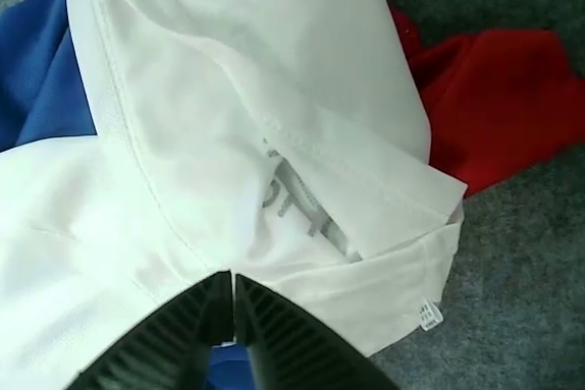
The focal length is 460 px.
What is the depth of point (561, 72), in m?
0.185
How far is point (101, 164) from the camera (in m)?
0.189
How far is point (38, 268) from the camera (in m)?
0.202
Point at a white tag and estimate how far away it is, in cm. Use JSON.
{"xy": [432, 317], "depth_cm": 20.8}
